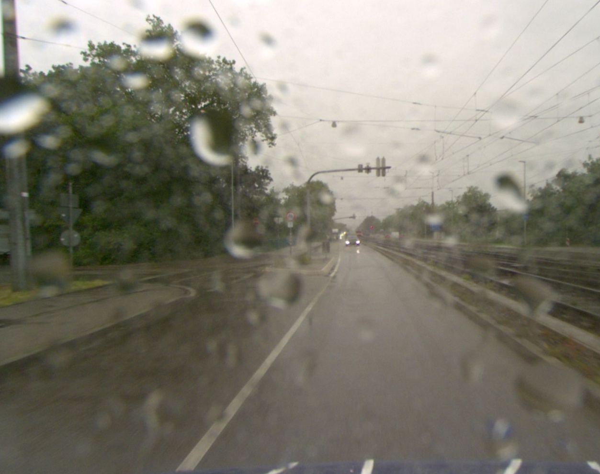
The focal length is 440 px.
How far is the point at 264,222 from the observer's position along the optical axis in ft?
140

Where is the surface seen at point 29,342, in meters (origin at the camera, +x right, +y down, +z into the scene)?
(-4.14, 1.67, 7.66)

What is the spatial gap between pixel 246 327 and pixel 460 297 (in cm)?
470

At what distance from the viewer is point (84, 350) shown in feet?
24.1

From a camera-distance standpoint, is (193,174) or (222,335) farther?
(193,174)

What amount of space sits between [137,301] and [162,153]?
22.2m

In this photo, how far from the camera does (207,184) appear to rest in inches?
1576

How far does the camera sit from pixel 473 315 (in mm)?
7548

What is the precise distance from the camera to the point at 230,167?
1563 inches

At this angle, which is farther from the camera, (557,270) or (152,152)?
(152,152)

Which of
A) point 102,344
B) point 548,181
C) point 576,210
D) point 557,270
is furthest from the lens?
point 548,181

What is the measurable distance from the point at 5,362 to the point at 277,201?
45.0 meters

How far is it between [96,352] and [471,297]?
7263 mm

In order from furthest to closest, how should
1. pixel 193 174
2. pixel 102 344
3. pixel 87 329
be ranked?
1. pixel 193 174
2. pixel 87 329
3. pixel 102 344

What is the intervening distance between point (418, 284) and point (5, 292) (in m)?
13.8

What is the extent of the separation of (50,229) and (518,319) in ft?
129

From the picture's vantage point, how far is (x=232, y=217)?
40445 millimetres

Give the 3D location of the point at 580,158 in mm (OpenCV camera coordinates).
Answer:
(29284, -8252, 41256)

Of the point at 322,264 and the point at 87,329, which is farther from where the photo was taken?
the point at 322,264

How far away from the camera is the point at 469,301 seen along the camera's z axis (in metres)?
9.01

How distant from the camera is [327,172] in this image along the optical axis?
26.1 metres

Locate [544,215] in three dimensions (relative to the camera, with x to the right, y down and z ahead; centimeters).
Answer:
(2919, -257, 4772)

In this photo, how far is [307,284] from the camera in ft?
49.5
